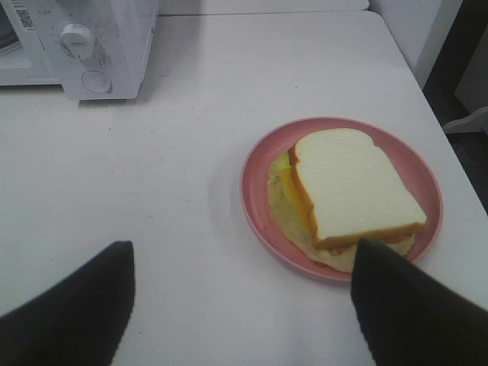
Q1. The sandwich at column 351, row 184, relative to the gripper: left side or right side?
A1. Right.

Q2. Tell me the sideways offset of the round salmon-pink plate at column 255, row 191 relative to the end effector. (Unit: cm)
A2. Right by 1.9 centimetres.

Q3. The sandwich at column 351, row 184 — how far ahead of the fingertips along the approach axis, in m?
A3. Roughly 0.239 metres.

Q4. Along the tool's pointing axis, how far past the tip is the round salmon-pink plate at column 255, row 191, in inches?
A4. Roughly 10.9 inches.

